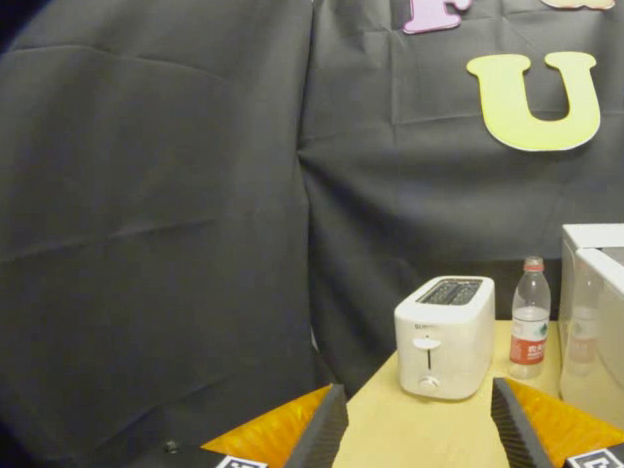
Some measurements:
Depth estimate for the surface at (396,415), please. (in m) Answer in a sentence.

The depth is 0.413m.

Is the separation between the surface at (261,109) and the camera under 0.4m? Answer yes or no.

No

depth check: the surface at (201,58) beyond the surface at (292,121)? Answer yes or no.

No

Of the surface at (318,295) and the surface at (210,185), which has the smaller depth? Answer in a sentence.

The surface at (210,185) is nearer the lens.

Are the camera and the surface at (245,240) more than 2m apart? Answer yes or no.

No

The surface at (318,295) from the surface at (396,415), distance, in m? Tell me briefly.

Just about 0.566m.

How far apart, point to point, are the surface at (201,58) and the surface at (210,185), in m? Answer in a sentence.

It comes to 0.356m.

